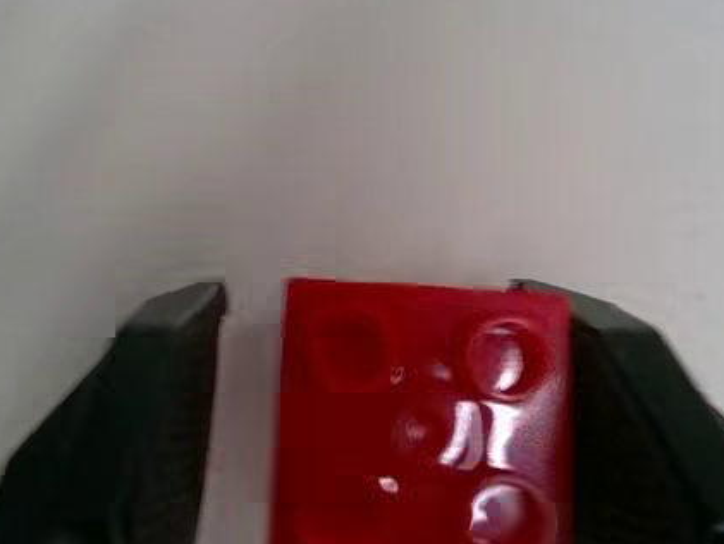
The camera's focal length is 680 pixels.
Who's farther from the camera here, pixel (542, 346) or pixel (30, 236)? -> Pixel (30, 236).
What's the distance to the small red studded plastic brick at pixel (418, 436) from the camera position? Say it as you would aloud. -> Three inches.
camera to pixel (589, 508) distance pls
Say it as you would aloud. -> Three inches.
If you stretched a string from pixel (422, 501) straight to pixel (542, 346), how long would it be? Say it as you would aloud. -> One inch.
Is pixel (422, 501) more remote from the camera than pixel (319, 166)? (yes/no) -> No.
What's the distance from my viewpoint to pixel (392, 496)? Say it as you would aloud. -> Three inches.
From this vantage point, how far off is pixel (355, 331)? Say it as you would aloud. -> Three inches.
Checking: how far is pixel (319, 166) from pixel (30, 236)? Say it as you would aloud. -> Two inches.
